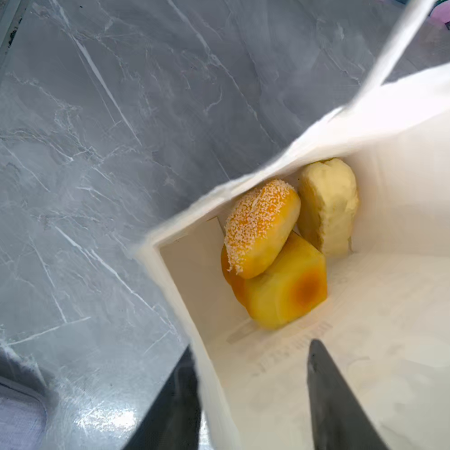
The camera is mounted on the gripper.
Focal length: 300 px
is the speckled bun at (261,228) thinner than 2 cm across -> nope
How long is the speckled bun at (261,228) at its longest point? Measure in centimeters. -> 8 cm
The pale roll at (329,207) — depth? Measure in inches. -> 11 in
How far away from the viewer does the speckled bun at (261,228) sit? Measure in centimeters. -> 24 cm
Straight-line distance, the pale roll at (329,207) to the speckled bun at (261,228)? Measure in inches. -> 3 in
